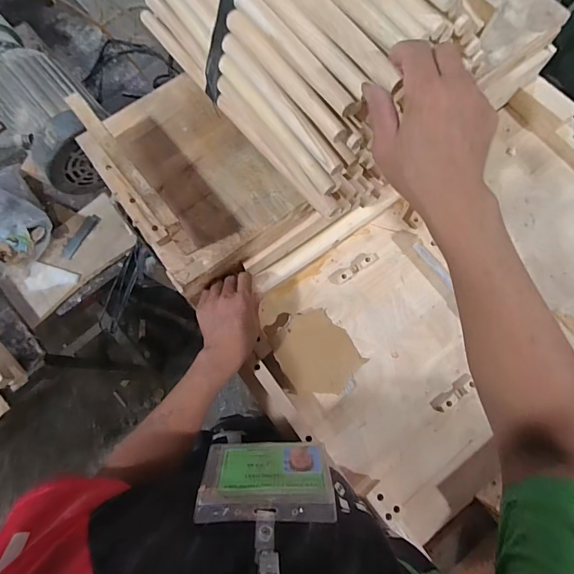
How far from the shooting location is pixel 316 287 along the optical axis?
0.709 metres

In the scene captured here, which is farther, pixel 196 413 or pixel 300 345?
pixel 300 345

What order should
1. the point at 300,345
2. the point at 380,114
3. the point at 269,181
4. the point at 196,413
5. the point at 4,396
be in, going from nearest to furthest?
the point at 380,114, the point at 196,413, the point at 269,181, the point at 300,345, the point at 4,396

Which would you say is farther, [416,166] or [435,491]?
[435,491]

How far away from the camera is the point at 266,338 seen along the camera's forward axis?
0.662m

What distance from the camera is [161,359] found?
1.643m

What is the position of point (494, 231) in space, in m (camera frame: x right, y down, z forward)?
(0.170, -0.046, 0.317)

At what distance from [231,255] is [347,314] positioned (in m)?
0.245

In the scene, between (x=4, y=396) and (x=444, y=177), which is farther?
(x=4, y=396)

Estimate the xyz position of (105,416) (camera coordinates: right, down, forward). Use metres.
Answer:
(-0.705, 0.503, 1.508)

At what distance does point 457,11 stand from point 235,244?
0.373 metres

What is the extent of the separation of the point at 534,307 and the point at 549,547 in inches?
6.70

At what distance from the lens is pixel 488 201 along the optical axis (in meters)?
0.314

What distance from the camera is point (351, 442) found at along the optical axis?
0.640 m

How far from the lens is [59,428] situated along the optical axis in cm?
149.6

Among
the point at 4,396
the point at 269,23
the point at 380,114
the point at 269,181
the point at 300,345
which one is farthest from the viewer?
the point at 4,396

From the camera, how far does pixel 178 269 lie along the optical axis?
556 mm

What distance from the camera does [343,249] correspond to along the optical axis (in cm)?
72.2

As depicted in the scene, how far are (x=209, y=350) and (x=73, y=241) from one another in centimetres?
51.3

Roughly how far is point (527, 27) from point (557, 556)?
773 mm

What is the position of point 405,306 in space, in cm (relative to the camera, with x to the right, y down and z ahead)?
(21.2, 3.5, 69.4)

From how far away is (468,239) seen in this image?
315 millimetres

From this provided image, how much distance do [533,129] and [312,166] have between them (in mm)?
595
